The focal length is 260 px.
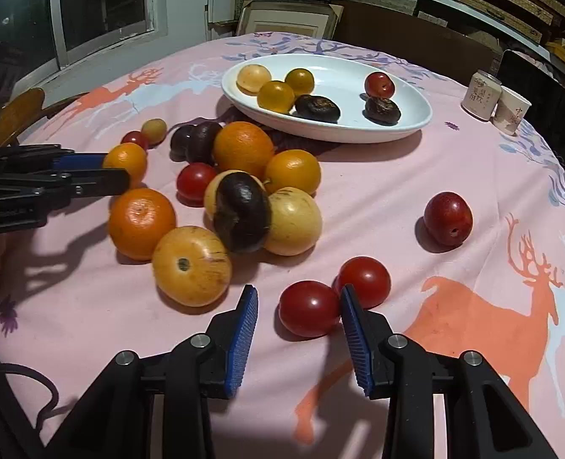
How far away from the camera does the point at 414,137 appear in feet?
0.871

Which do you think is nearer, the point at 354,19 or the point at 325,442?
the point at 325,442

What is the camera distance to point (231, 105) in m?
0.286

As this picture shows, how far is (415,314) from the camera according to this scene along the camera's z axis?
0.130 metres

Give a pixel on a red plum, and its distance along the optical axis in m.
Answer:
(448, 218), 0.151 m

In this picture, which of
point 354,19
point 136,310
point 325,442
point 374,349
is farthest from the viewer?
point 354,19

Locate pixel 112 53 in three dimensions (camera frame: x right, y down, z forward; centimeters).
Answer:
(-86.9, -86.3, 86.6)

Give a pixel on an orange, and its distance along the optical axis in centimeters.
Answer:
(126, 160), 15.8 centimeters

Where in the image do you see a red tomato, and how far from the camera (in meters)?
[309, 309], 0.116 meters

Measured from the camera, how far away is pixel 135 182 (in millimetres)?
169

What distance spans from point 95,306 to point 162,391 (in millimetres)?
104

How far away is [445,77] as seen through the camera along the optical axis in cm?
48.4

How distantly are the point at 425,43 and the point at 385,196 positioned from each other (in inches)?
50.95

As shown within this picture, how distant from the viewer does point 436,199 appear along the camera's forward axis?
0.162 meters

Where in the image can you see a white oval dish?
(417,118)

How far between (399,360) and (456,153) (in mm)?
290

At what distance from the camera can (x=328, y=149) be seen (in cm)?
23.5

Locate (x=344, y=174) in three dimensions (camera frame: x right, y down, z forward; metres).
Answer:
(0.052, -0.046, 0.212)

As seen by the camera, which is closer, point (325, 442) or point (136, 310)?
point (325, 442)

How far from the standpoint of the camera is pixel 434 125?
299 mm

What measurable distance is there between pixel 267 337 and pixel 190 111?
27.0cm
